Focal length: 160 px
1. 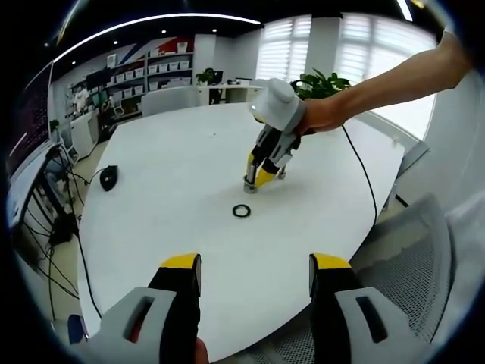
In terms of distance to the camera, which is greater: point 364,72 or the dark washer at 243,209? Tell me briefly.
Probably point 364,72.

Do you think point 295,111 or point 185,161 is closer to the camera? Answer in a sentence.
The closer one is point 295,111.

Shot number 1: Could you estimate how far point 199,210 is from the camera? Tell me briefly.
Maybe 29.8 cm.

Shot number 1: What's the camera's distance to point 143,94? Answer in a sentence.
The camera is 316.2 cm from point 143,94.

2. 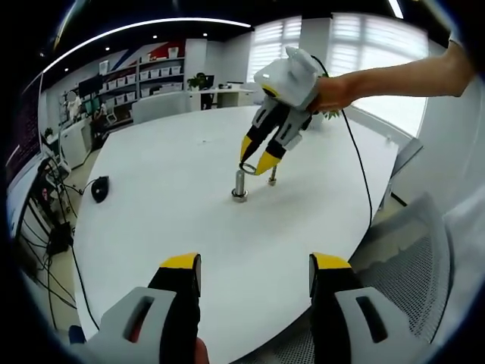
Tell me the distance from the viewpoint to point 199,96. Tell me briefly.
Looks like 241.7 cm.

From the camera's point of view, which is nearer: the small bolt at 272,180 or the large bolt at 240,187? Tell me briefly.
The large bolt, I think.

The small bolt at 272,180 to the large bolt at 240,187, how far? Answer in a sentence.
That's roughly 10.4 cm.

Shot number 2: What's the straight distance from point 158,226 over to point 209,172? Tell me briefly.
~20.5 cm

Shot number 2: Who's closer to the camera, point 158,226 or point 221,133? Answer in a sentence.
Point 158,226 is closest.

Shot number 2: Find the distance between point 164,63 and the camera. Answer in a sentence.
That's 298.5 cm.

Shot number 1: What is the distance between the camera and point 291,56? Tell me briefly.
Roughly 265.5 cm.

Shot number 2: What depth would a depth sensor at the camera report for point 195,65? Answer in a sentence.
I'd say 340.8 cm.

